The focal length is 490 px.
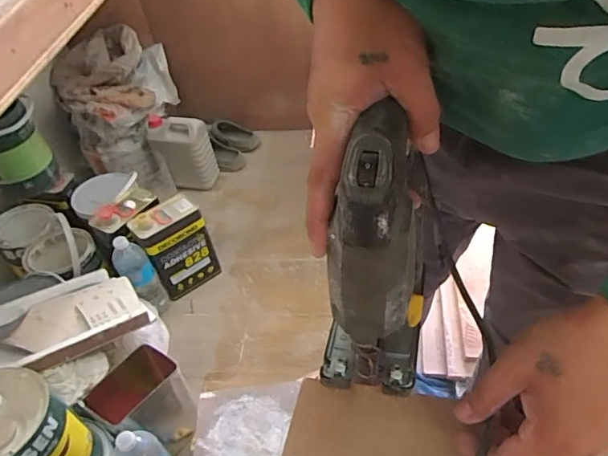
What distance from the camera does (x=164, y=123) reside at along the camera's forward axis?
66.60 inches

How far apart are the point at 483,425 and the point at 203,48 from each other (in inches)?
68.00

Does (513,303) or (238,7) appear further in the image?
(238,7)

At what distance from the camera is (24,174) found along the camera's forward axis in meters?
1.407

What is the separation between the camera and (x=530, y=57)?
0.258 m

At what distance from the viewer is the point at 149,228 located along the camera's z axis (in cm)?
128.8

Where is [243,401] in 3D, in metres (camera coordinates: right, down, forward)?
(-0.110, 0.324, 0.904)

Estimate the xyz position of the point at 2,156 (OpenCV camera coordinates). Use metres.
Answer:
(-0.767, -0.174, 1.379)

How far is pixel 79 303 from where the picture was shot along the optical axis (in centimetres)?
108.7

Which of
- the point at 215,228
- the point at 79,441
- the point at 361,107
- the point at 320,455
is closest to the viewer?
the point at 361,107

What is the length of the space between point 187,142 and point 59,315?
75.2cm

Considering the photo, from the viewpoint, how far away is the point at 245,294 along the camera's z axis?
1.400 meters

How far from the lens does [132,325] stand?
1029 mm

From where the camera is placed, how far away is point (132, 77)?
1.723 meters

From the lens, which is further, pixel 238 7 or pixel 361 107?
pixel 238 7

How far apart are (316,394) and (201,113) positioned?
63.49 inches

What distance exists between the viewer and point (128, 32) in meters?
1.718

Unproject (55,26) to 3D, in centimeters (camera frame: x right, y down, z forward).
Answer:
(-42.5, -34.4, 94.5)

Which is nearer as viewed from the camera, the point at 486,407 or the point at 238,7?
the point at 486,407

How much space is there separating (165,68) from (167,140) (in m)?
0.317

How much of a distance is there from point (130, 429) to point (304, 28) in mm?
1331

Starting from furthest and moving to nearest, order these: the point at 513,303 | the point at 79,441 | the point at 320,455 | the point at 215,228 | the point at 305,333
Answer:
1. the point at 215,228
2. the point at 305,333
3. the point at 79,441
4. the point at 513,303
5. the point at 320,455

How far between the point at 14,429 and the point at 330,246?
2.124 feet
